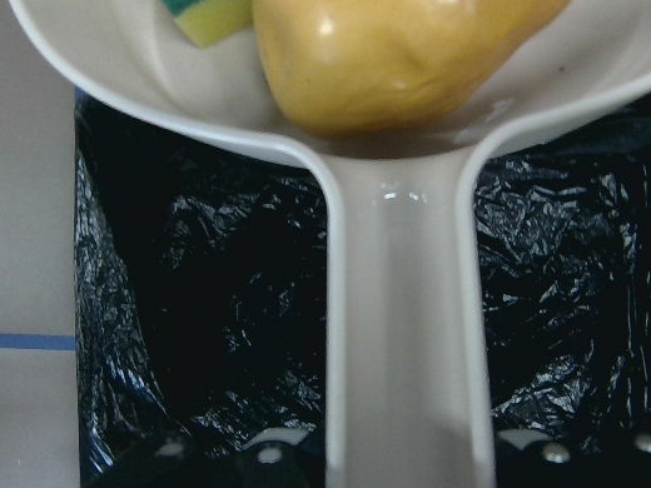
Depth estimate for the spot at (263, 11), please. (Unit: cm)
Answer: Approximately 17.9 centimetres.
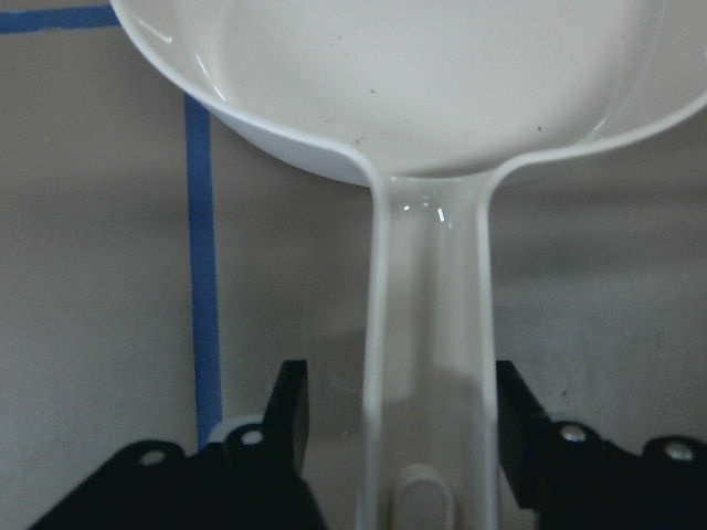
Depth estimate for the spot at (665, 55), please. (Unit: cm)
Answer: Approximately 19.6 centimetres.
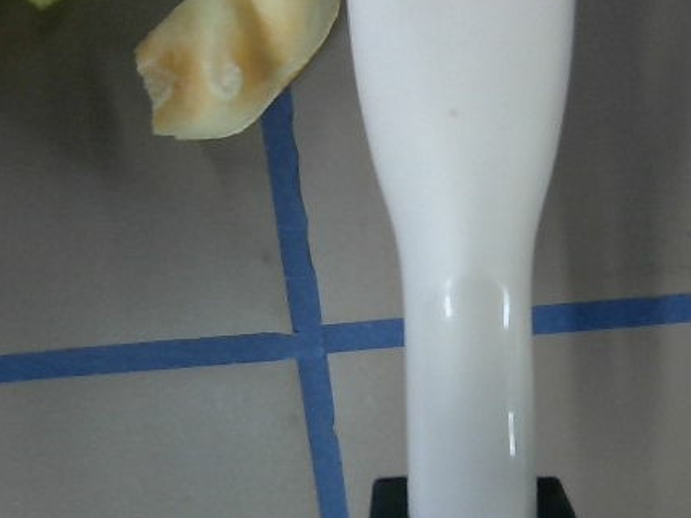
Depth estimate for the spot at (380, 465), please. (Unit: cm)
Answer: Approximately 25.3 centimetres.
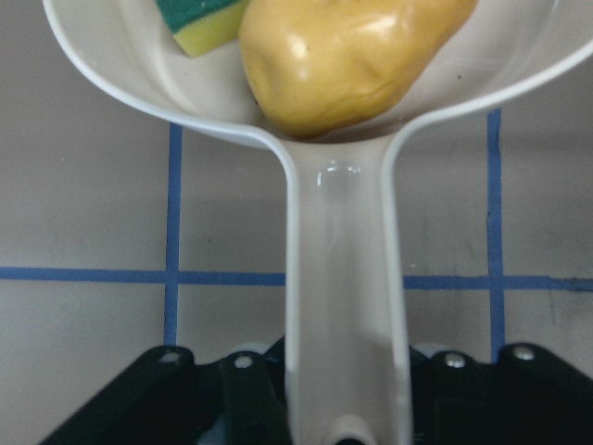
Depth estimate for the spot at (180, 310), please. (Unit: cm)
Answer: Approximately 32.1 centimetres.
